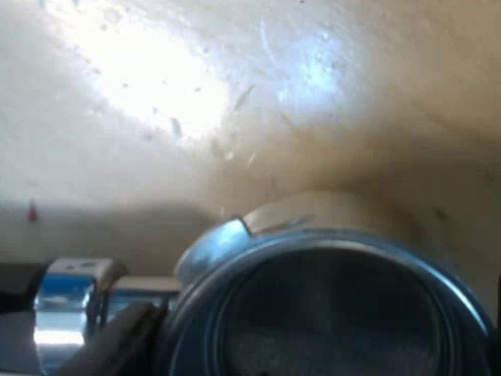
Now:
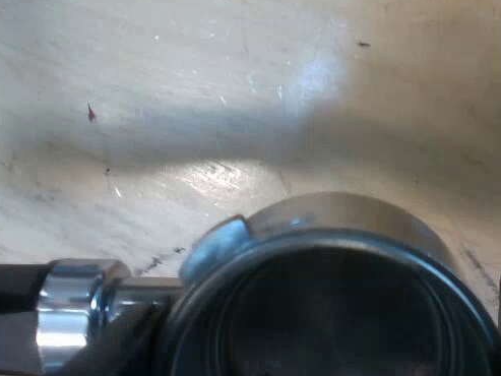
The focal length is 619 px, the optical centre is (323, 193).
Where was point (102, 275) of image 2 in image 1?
moved
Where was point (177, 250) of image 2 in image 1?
out of view
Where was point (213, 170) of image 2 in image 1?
hidden
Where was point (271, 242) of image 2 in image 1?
moved
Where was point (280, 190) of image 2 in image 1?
hidden
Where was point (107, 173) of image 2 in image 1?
hidden
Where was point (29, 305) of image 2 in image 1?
moved
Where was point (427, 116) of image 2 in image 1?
out of view
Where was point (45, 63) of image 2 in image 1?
out of view
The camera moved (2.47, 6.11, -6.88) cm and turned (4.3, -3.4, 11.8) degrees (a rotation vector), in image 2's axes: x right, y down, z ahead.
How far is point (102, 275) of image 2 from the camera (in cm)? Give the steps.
Match in image 1: it moved, so can't triangulate
Estimated depth ≈ 13.3 cm
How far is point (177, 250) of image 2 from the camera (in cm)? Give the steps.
Match in image 1: out of view, so can't triangulate
Estimated depth ≈ 24.2 cm
